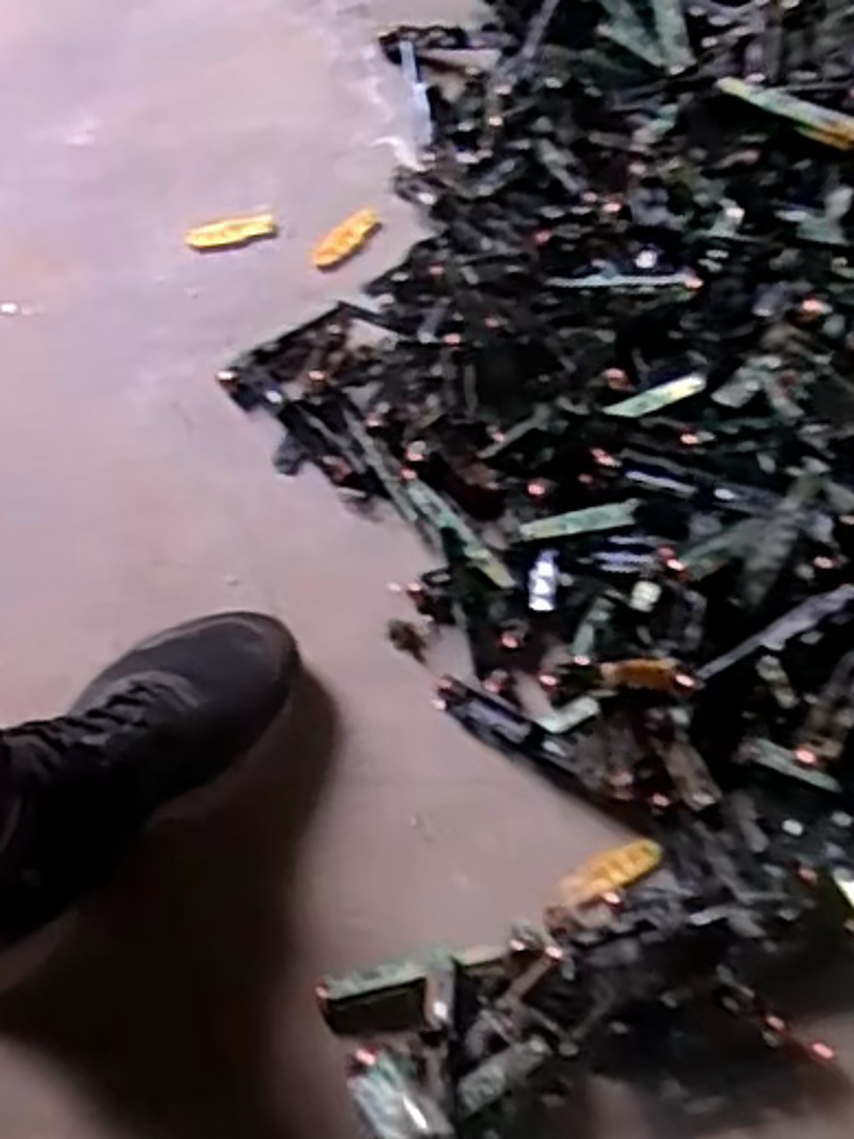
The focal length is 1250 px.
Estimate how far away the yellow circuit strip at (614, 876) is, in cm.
71.4
